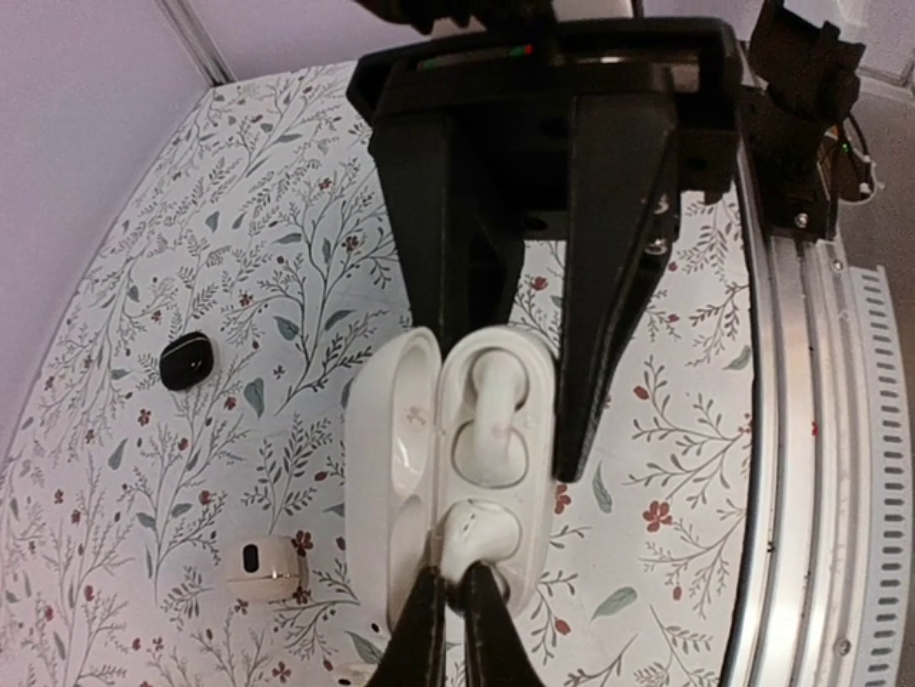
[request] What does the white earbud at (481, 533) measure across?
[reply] 1.6 centimetres
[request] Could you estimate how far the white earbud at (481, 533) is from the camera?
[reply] 9.0 centimetres
